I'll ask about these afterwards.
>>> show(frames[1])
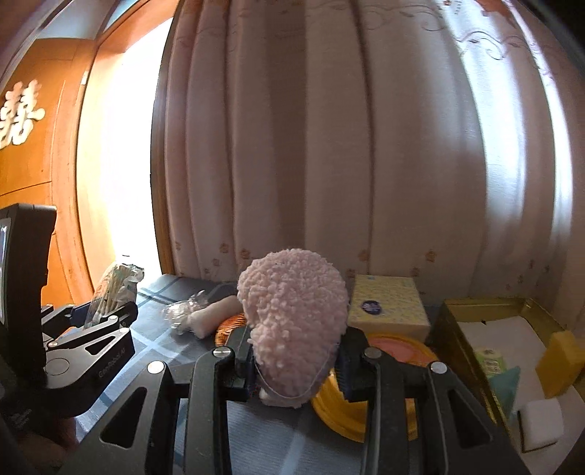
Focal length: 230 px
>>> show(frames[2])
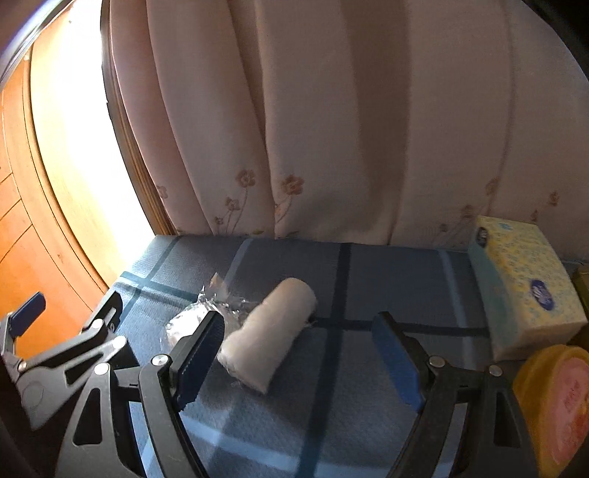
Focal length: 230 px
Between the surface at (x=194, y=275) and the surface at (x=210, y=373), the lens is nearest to the surface at (x=210, y=373).
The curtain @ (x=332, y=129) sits 15 cm from the camera.
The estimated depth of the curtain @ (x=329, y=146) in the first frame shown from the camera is 28 cm.
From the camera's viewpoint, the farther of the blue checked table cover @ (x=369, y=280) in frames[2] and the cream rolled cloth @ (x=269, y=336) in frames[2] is the blue checked table cover.
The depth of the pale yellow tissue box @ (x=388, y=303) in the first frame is 24 cm.
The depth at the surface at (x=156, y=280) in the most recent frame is 22 cm.
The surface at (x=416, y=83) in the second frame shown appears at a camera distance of 12 cm.
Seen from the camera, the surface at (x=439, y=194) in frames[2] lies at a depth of 17 cm.
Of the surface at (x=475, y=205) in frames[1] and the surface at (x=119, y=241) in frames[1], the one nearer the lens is the surface at (x=475, y=205) in frames[1].
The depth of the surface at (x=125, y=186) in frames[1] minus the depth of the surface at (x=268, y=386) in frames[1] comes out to 76 cm.
